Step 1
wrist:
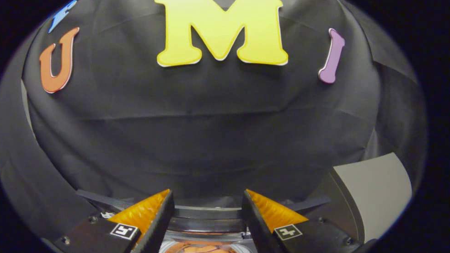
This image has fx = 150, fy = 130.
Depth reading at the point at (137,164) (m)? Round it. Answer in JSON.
{"answer_m": 0.51}
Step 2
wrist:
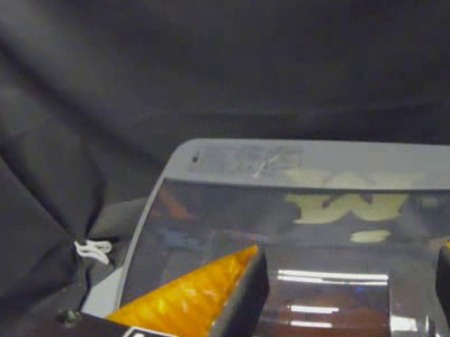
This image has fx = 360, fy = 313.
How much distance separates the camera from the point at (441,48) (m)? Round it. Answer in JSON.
{"answer_m": 0.49}
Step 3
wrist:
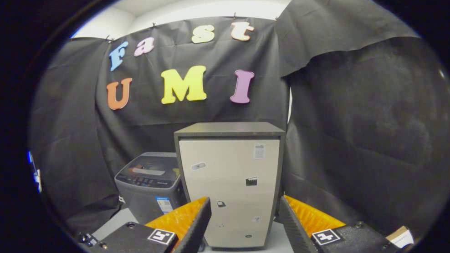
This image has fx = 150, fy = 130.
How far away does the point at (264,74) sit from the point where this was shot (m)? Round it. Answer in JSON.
{"answer_m": 1.05}
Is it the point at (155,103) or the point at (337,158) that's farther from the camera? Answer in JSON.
{"answer": "point at (155,103)"}
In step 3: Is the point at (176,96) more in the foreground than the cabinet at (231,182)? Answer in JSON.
{"answer": false}
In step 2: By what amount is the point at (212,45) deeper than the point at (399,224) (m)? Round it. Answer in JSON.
{"answer_m": 0.30}
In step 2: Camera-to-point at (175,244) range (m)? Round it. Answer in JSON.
{"answer_m": 0.33}
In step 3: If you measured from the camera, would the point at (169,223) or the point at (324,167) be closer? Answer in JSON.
{"answer": "point at (169,223)"}
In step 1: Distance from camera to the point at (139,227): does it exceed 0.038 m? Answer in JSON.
{"answer": true}
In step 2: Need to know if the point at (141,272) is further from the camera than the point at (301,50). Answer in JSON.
{"answer": false}
